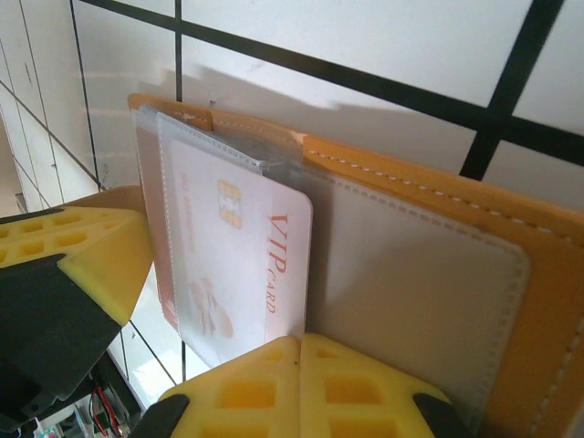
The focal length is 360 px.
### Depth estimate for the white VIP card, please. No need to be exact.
approximately 10 cm

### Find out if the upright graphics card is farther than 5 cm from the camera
There isn't an upright graphics card in this view.

